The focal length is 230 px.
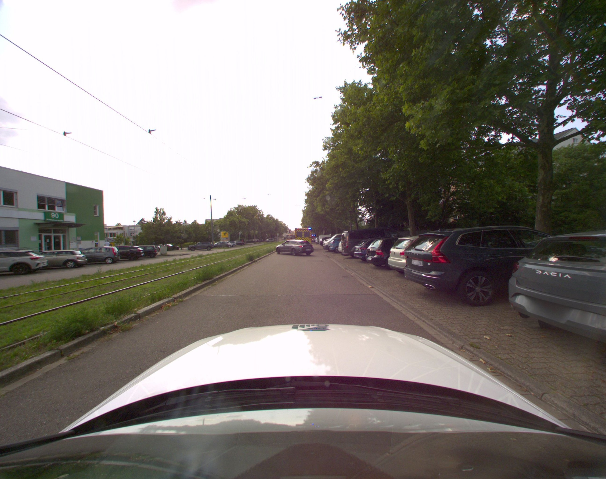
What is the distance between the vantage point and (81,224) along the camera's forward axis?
91.9 ft

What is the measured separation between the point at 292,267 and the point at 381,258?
14.7ft

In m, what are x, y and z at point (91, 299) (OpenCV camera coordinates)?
(-5.88, 1.64, 6.17)

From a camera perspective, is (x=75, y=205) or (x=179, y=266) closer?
(x=179, y=266)

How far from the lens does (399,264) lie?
26.0 ft

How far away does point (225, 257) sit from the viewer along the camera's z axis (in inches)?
727

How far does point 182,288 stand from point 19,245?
31.0 metres

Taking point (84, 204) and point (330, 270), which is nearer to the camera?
point (330, 270)

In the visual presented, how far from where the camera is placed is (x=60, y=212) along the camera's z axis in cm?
2736

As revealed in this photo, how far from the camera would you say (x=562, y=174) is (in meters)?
24.2

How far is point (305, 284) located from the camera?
24.7 ft

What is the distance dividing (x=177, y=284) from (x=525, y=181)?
19.7 m

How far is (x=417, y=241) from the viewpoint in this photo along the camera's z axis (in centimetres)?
606

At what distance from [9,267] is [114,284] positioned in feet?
40.9

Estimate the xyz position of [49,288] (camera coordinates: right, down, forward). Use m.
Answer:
(-9.22, 1.77, 8.10)

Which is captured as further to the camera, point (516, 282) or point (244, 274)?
point (244, 274)

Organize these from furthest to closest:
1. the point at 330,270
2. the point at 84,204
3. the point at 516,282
the point at 84,204, the point at 330,270, the point at 516,282

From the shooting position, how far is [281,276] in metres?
9.28

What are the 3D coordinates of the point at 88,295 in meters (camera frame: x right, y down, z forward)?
(-6.29, 1.64, 6.52)

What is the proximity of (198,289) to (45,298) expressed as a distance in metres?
4.12

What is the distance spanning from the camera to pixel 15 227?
23029 millimetres

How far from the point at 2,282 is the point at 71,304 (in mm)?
10746

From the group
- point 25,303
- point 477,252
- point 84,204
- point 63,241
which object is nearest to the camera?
point 477,252
